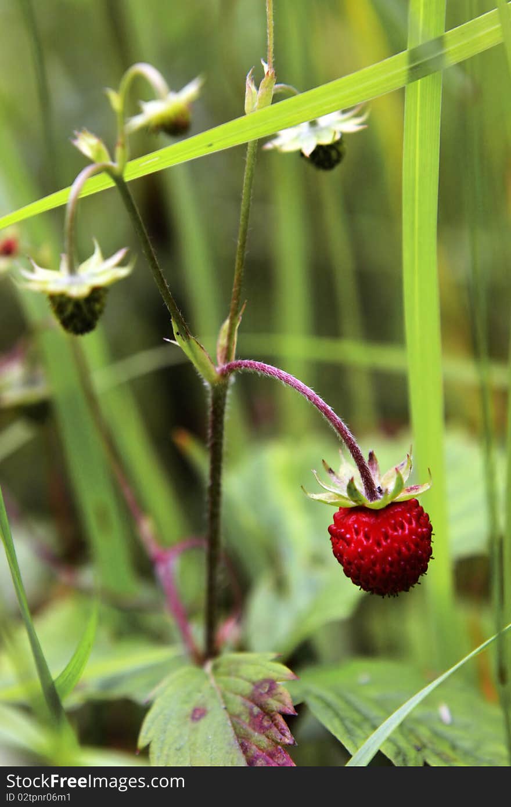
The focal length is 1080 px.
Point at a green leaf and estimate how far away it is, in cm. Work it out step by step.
Pixel: (221, 714)
Endpoints: (140, 734), (289, 698)
Size in the image = √((289 − 140)² + (734 − 698)²) = 153 px
Real size ≈ 1.7 cm
Depth = focal length × real size / size in the image = 1080 × 1.7 / 153 = 12.0 cm
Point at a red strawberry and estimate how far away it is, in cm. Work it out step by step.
Pixel: (382, 546)
Endpoints: (332, 541), (430, 548)
Size in the image = √((430 − 332)² + (548 − 541)²) = 98 px
Real size ≈ 1.0 cm
Depth = focal length × real size / size in the image = 1080 × 1.0 / 98 = 11.0 cm
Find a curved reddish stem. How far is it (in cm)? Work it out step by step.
Pixel: (319, 406)
Endpoints: (238, 359), (378, 494)
Size in the image = √((378 − 238)² + (494 − 359)²) = 194 px
Real size ≈ 2.0 cm
Depth = focal length × real size / size in the image = 1080 × 2.0 / 194 = 11.1 cm
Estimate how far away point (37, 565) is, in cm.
19.3
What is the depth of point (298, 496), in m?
0.19
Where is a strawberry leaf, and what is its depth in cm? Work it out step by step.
Pixel: (421, 730)
Endpoints: (294, 683), (504, 742)
Size in the image = √((504 − 294)² + (742 − 683)²) = 218 px
Real size ≈ 2.7 cm
Depth = focal length × real size / size in the image = 1080 × 2.7 / 218 = 13.4 cm
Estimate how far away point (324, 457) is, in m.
0.19
